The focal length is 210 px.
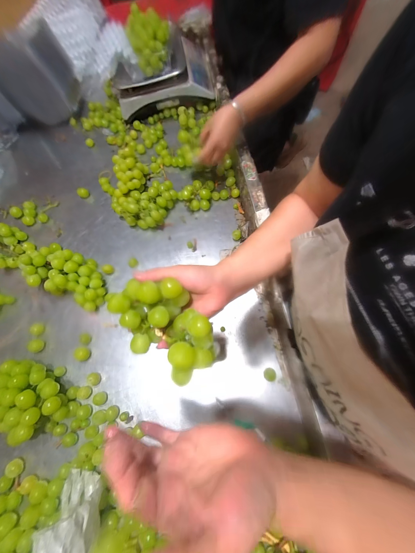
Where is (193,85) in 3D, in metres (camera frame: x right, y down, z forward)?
(-0.044, -0.607, 0.660)

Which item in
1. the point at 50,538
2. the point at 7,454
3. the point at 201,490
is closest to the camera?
the point at 201,490

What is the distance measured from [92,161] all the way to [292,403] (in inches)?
36.16

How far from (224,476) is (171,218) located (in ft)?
1.783

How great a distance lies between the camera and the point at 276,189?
5.003 feet

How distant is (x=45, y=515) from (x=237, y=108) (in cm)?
83.7

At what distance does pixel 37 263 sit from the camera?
46.2 cm

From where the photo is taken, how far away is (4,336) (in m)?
0.485

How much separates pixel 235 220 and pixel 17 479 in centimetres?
69.0

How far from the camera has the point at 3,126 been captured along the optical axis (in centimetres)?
77.2

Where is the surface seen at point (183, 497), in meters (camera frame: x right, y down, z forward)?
(-0.017, 0.157, 0.147)

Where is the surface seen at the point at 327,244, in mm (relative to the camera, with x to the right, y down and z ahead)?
(104, -28, 179)

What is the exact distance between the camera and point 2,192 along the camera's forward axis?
2.151 feet

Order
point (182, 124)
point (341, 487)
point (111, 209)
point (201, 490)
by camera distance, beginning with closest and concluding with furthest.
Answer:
point (201, 490) → point (341, 487) → point (111, 209) → point (182, 124)

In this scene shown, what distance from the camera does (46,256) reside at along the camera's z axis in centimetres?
48.2

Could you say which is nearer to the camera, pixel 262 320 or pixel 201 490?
pixel 201 490

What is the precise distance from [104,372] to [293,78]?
0.747 m

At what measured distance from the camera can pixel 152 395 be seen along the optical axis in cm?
41.8

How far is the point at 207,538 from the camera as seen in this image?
0.121m

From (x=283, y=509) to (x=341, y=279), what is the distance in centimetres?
16.8

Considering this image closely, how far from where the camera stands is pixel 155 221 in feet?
1.799

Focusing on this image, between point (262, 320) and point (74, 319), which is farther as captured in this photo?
point (74, 319)

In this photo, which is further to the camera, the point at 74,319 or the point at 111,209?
the point at 111,209
